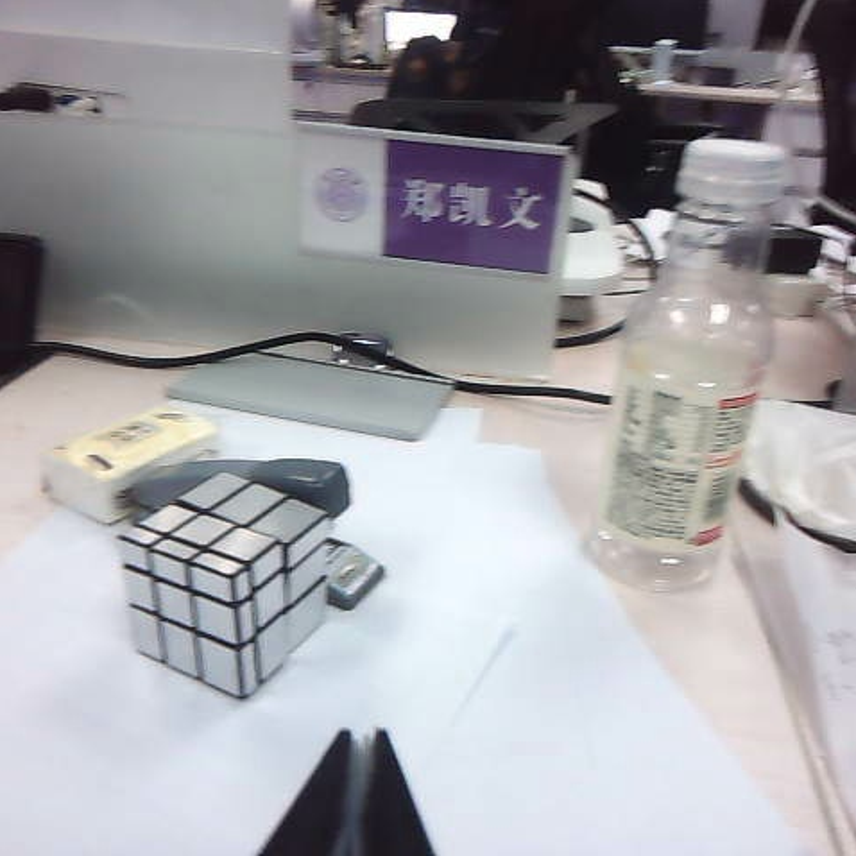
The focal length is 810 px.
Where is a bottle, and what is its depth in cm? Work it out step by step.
Location: (699, 332)
Edge pixels: (633, 583), (749, 142)
Span in the image = √((749 - 633)² + (583 - 142)²) = 456 px
Real span ≈ 20.4 cm
Distance from the camera = focal length · real span / span in the image = 810 · 20.4 / 456 = 36.2 cm
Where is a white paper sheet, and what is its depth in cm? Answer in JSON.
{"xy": [22, 735], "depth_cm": 29.7}
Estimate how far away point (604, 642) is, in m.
0.359
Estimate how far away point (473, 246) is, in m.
0.572
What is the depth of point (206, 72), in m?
0.682
